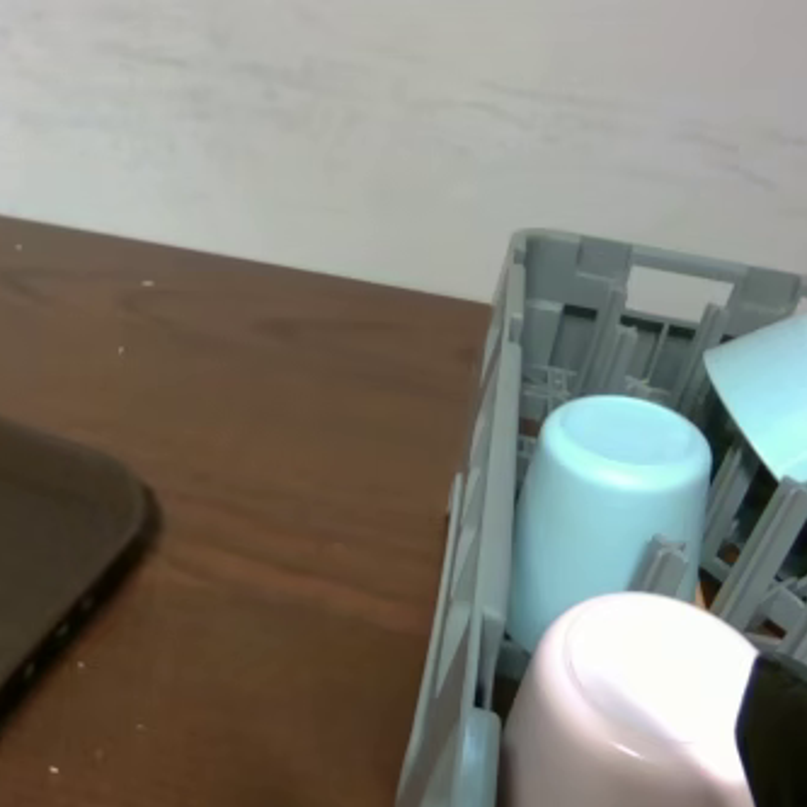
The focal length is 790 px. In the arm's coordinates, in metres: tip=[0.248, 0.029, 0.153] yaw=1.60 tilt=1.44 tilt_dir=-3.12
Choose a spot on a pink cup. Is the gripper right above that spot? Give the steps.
Pink cup: pixel (640, 725)
Where the gripper would land: below the picture
Error right in the picture ≈ 0.069 m
Error up in the picture ≈ 0.049 m
Picture right, in the arm's axes = (cos(yaw), sin(yaw)) = (cos(1.60), sin(1.60)) = (-0.029, 1.000)
Picture up, in the arm's axes = (-sin(yaw), cos(yaw)) = (-1.000, -0.029)
Move = error right * picture right + error up * picture up = 0.069 * (-0.029, 1.000) + 0.049 * (-1.000, -0.029) = (-0.051, 0.068) m
Target = tip + move = (0.248, 0.029) + (-0.051, 0.068) = (0.197, 0.097) m
Length of the move = sqrt((-0.051)^2 + 0.068^2) = 0.085 m
Lined up (within 0.02 m)? 0.085 >= 0.02, so no
